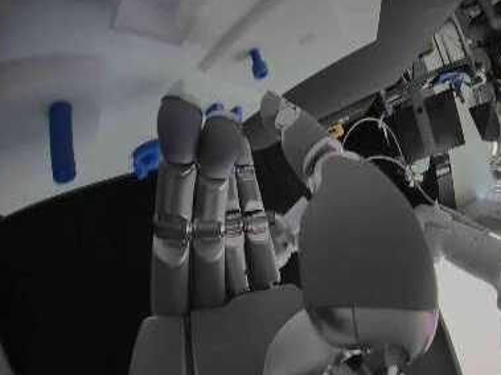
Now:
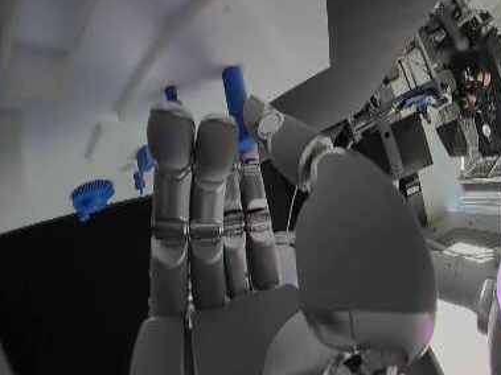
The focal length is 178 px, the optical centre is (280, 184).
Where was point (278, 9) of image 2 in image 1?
out of view
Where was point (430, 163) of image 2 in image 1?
[462, 143]
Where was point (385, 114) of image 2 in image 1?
[418, 88]
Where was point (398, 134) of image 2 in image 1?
[431, 110]
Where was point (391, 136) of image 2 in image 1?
[424, 112]
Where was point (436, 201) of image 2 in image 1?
[466, 185]
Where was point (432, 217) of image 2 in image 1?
[461, 201]
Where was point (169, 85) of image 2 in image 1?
[254, 48]
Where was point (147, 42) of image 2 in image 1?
[248, 9]
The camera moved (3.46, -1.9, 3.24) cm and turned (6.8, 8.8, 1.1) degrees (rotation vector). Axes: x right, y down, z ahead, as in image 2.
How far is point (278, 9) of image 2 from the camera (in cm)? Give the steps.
Match in image 1: out of view, so can't triangulate
Depth by eye ~ 9.5 cm
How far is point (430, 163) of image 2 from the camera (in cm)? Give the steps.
Match in image 1: (462, 143)
Lens distortion: too large to triangulate
Depth by eye ~ 89.5 cm
